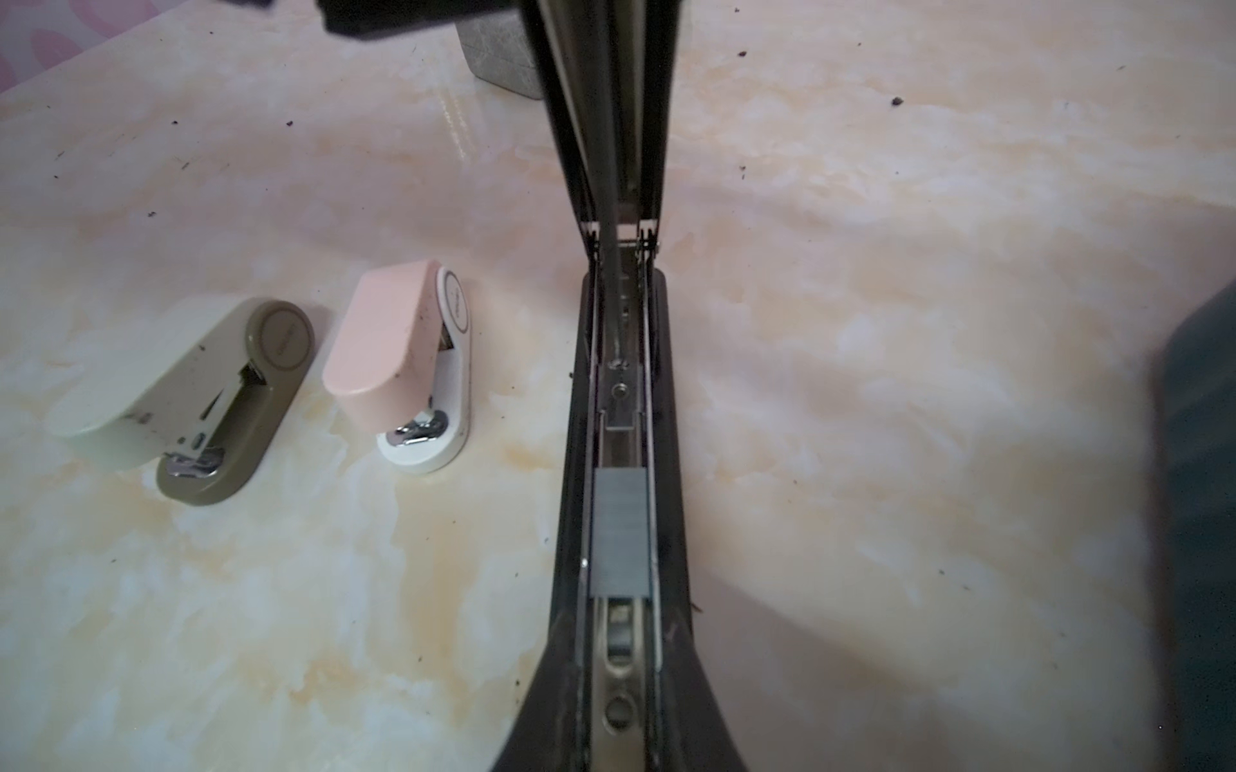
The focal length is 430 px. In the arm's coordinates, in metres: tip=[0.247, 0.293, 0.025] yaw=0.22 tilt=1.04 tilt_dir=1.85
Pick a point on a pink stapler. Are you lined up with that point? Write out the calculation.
Pink stapler: at (396, 374)
Going straight down, the gripper lands at: (617, 641)
Gap right in the picture ≈ -0.052 m
Gap up in the picture ≈ 0.055 m
Picture right, in the arm's axes = (cos(yaw), sin(yaw)) = (cos(0.22), sin(0.22)) = (0.976, 0.218)
Picture up, in the arm's axes = (-sin(yaw), cos(yaw)) = (-0.218, 0.976)
Move = gap right * picture right + gap up * picture up = -0.052 * (0.976, 0.218) + 0.055 * (-0.218, 0.976) = (-0.063, 0.042) m
Goal = tip + move = (0.247, 0.293) + (-0.063, 0.042) = (0.184, 0.335) m
Distance to move = sqrt((-0.063)^2 + 0.042^2) = 0.076 m
Lined up (within 0.02 m)? 0.076 >= 0.02, so no
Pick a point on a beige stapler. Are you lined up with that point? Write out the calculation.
Beige stapler: at (190, 400)
Going straight down, the gripper lands at: (617, 641)
Gap right in the picture ≈ -0.122 m
Gap up in the picture ≈ 0.058 m
Picture right, in the arm's axes = (cos(yaw), sin(yaw)) = (cos(0.22), sin(0.22)) = (0.976, 0.218)
Picture up, in the arm's axes = (-sin(yaw), cos(yaw)) = (-0.218, 0.976)
Move = gap right * picture right + gap up * picture up = -0.122 * (0.976, 0.218) + 0.058 * (-0.218, 0.976) = (-0.132, 0.030) m
Goal = tip + move = (0.247, 0.293) + (-0.132, 0.030) = (0.115, 0.323) m
Distance to move = sqrt((-0.132)^2 + 0.030^2) = 0.135 m
Lined up (within 0.02 m)? 0.135 >= 0.02, so no
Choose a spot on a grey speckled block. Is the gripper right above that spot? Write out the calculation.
Grey speckled block: at (491, 36)
Going straight down, the gripper lands at: (617, 641)
Gap right in the picture ≈ -0.061 m
Gap up in the picture ≈ 0.266 m
Picture right, in the arm's axes = (cos(yaw), sin(yaw)) = (cos(0.22), sin(0.22)) = (0.976, 0.218)
Picture up, in the arm's axes = (-sin(yaw), cos(yaw)) = (-0.218, 0.976)
Move = gap right * picture right + gap up * picture up = -0.061 * (0.976, 0.218) + 0.266 * (-0.218, 0.976) = (-0.118, 0.246) m
Goal = tip + move = (0.247, 0.293) + (-0.118, 0.246) = (0.129, 0.539) m
Distance to move = sqrt((-0.118)^2 + 0.246^2) = 0.273 m
Lined up (within 0.02 m)? 0.273 >= 0.02, so no
